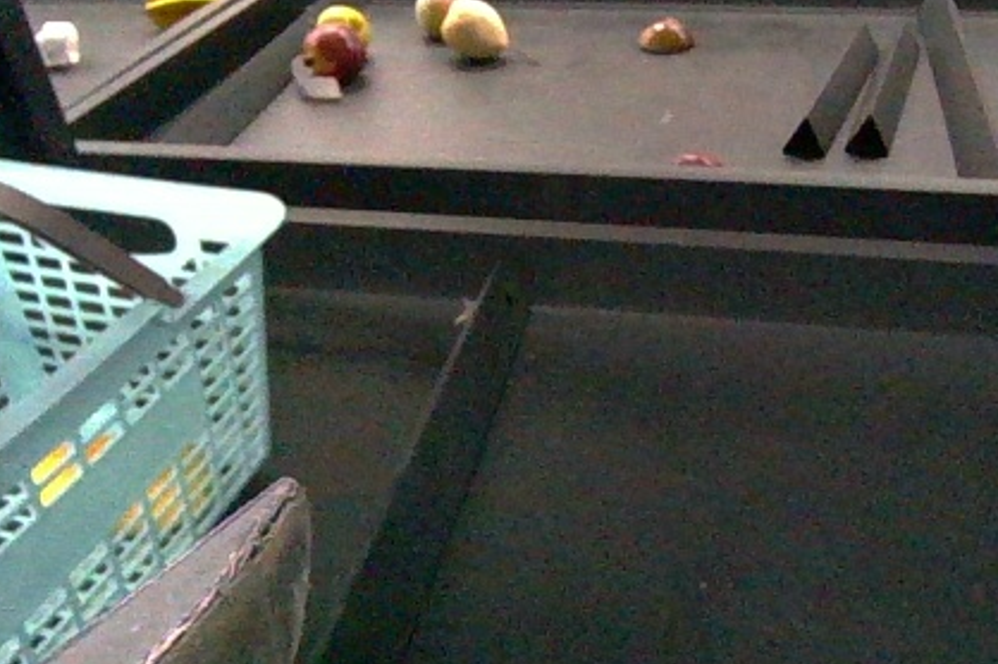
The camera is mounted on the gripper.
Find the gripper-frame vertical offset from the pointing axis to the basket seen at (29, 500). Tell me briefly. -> Go 188 millimetres down.
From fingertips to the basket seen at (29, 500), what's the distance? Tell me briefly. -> The basket is 377 millimetres away.
